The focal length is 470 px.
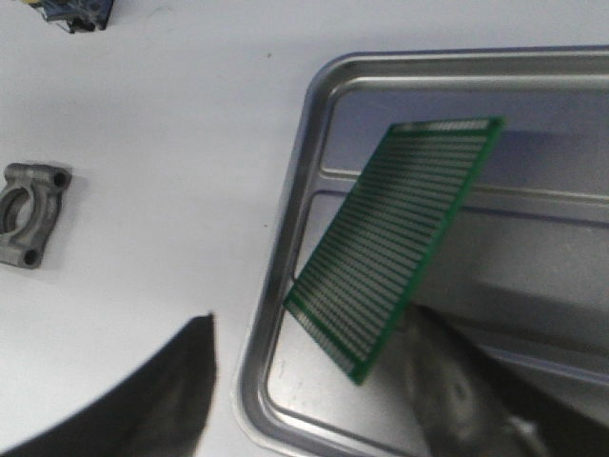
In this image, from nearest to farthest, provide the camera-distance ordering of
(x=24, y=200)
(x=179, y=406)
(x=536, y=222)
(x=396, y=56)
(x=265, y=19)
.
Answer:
(x=179, y=406)
(x=536, y=222)
(x=396, y=56)
(x=265, y=19)
(x=24, y=200)

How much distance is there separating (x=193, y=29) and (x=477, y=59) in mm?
144

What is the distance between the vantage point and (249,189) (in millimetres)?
201

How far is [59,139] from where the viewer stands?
10.14 inches

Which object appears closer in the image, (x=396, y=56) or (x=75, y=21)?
(x=396, y=56)

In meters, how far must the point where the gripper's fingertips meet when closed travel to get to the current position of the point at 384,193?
0.062

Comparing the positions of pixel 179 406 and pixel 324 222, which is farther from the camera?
pixel 324 222

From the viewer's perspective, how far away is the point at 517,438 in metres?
0.073

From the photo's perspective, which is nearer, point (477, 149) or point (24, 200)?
point (477, 149)

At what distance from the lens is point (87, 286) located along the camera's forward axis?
0.727 feet

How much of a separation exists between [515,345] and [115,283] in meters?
0.167

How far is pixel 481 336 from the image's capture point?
5.89 inches

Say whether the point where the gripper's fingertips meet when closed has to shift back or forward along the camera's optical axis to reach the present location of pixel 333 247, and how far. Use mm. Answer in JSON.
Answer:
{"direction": "forward", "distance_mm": 48}

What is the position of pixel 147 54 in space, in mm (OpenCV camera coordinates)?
(-81, -86, 249)

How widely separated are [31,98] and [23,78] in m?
0.020

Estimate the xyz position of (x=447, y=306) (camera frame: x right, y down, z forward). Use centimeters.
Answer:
(4.8, 2.9, 15.5)

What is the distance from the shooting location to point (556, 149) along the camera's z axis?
0.156 metres

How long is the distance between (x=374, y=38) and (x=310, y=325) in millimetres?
139

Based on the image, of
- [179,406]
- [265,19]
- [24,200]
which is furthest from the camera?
[24,200]

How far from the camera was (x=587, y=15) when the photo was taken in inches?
6.48

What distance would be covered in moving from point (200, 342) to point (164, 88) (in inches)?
6.58

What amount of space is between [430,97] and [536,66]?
36 mm

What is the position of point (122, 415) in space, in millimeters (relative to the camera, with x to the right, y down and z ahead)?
(-29, 32, 76)

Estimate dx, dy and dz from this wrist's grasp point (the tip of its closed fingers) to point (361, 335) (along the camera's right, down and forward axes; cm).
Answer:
(1.4, 0.1, 1.6)

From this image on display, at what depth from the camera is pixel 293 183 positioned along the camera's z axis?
0.608ft

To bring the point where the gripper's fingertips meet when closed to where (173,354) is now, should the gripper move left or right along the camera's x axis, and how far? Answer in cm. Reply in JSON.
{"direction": "left", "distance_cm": 2.9}

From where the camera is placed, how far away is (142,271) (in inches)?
8.34
